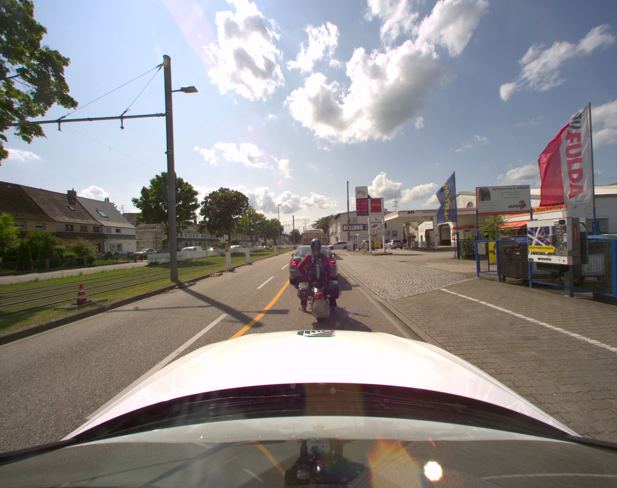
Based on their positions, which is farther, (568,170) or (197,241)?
(197,241)

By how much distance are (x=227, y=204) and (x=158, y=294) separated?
32.8m

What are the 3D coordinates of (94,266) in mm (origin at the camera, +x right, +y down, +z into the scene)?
(-23075, 2424, 24362)

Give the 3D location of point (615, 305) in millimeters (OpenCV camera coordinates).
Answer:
(5785, 1182, 4415)

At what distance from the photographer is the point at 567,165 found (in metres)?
8.64

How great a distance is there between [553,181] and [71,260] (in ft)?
118

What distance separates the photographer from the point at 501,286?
21.3 feet

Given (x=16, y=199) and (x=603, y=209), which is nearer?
(x=603, y=209)

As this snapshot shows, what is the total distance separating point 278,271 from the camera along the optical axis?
42.5ft

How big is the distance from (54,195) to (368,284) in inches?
1877

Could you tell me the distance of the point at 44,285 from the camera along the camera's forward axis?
36.6 feet

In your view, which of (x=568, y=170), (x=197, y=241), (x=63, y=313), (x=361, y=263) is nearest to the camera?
(x=63, y=313)

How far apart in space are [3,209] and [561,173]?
155 ft

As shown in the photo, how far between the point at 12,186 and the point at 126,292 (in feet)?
126

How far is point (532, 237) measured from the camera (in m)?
5.82

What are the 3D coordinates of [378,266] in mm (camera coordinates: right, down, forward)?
(3798, 1349, 13423)

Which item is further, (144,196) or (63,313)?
(144,196)

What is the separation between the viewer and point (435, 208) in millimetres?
28393

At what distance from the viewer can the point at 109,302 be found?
6.44 m

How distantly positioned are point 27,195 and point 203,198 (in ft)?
68.1

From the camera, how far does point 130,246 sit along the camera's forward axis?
137 feet

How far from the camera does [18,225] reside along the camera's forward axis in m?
26.4

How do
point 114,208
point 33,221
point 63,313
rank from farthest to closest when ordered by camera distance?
point 114,208 > point 33,221 > point 63,313
